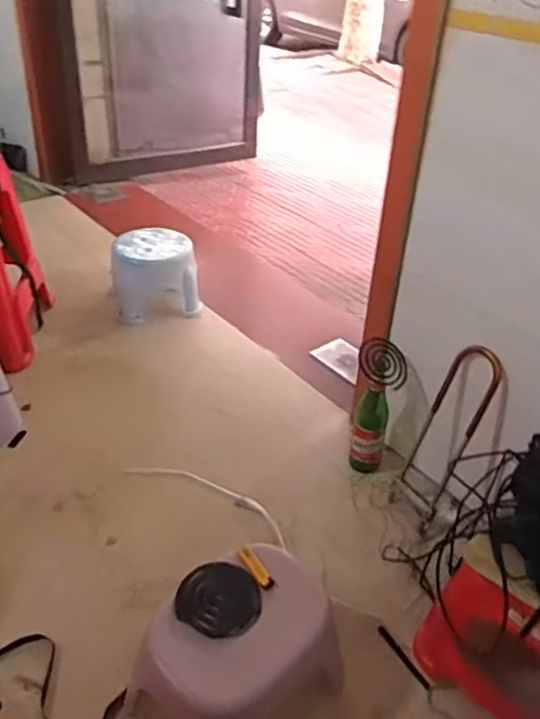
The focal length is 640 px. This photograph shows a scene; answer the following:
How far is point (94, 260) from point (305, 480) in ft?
4.31

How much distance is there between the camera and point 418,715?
3.486 ft

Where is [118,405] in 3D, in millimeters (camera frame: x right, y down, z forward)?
(-393, 119, 1674)

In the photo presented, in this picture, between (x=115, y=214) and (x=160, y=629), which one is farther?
(x=115, y=214)

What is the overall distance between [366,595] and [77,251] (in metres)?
1.69

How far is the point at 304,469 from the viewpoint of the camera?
4.846 ft

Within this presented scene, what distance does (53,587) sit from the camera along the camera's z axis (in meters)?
1.21

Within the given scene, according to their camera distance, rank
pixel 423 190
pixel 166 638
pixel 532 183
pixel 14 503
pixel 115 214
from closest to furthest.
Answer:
pixel 166 638 → pixel 532 183 → pixel 423 190 → pixel 14 503 → pixel 115 214

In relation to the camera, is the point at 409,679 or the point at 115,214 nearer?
the point at 409,679

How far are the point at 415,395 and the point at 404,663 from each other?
517mm

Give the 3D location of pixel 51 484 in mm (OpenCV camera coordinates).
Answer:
(-479, 272, 1422)

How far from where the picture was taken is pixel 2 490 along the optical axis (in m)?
1.38

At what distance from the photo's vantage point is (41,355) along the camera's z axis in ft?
5.93

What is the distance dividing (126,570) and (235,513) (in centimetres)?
24.4

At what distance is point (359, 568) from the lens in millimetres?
1267

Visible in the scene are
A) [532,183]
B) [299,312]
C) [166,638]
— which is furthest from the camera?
[299,312]

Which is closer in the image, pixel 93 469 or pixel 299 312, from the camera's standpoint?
pixel 93 469

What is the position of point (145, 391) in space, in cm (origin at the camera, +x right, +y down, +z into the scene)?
(-33.6, 8.4, 173.6)

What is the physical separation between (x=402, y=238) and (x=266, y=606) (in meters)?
0.73

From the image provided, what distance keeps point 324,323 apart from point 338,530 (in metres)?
0.96

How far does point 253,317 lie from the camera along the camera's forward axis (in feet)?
7.97

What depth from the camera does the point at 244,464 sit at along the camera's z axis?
4.900 ft

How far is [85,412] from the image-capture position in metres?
1.65
